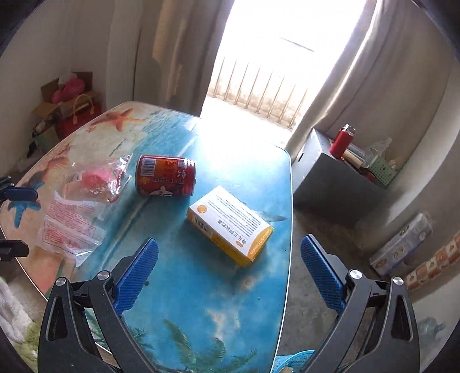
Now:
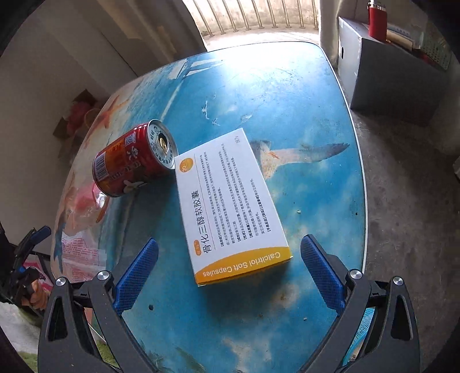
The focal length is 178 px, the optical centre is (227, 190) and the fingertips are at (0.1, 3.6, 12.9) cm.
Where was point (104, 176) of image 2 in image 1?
[148, 175]
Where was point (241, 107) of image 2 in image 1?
[234, 178]
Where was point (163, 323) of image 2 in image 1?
[155, 297]
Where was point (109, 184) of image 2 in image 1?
[149, 181]
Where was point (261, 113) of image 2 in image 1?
[245, 187]
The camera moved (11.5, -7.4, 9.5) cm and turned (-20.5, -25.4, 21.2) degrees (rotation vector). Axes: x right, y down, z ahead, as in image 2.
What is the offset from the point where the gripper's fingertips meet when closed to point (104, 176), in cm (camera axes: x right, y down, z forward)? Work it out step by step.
Match in image 1: (148, 175)
Lens distortion: too large to triangulate
Depth ≈ 16.2 cm
Right of the camera ≈ -13.7 cm
Down from the camera ≈ -1.5 cm
Offset = (right, down, depth) - fingertips = (-13.7, -1.5, 16.2) - (0.1, 3.6, 12.9) = (-13.8, -5.1, 3.3) cm
Is that point where the fingertips would close? no
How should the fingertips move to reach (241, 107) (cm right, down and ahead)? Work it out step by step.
Match in image 1: (234, 178)
Lens distortion: small
Without the rotation = (234, 178) rotated by (20.5, 25.4, -21.2) degrees = (304, 84)
Shift in x = 304 - 241 = 63 px
Pixels from centre = 304 - 227 = 77 px
Depth = (focal length * move right - pixels from centre * move ahead) / shift = (178 * 11.5 - 77 * 9.5) / 63 = (2047 - 731.5) / 63 = 1315.5 / 63 = 20.9 cm
Right of the camera ≈ 1.8 cm
Down from the camera ≈ -10.6 cm
Offset = (right, down, depth) - fingertips = (1.8, -10.6, 20.9) - (0.1, 3.6, 12.9) = (1.7, -14.2, 8.0) cm
Is that point where the fingertips would close? no
